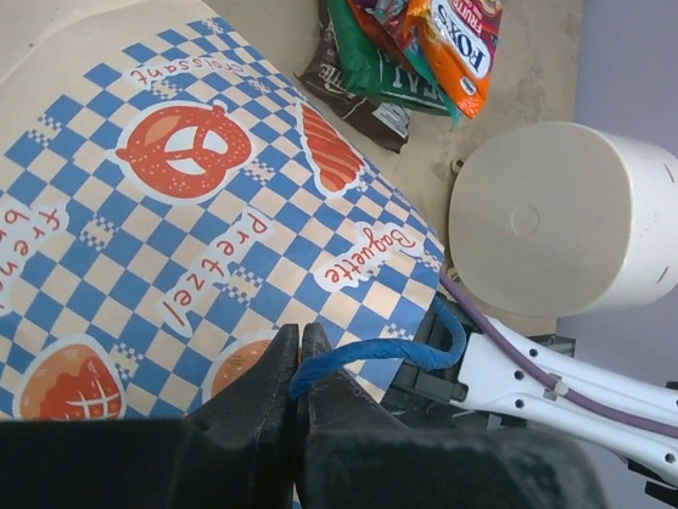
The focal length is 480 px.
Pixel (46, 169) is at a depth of 20 centimetres.
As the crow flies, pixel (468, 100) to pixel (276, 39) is 21 centimetres.
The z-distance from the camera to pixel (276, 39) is 49 centimetres.
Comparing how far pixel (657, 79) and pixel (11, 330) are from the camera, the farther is pixel (657, 79).
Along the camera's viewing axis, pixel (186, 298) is 20 centimetres out.
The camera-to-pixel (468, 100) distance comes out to 45 centimetres.
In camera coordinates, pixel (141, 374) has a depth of 19 centimetres.
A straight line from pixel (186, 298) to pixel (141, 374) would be 3 centimetres long.
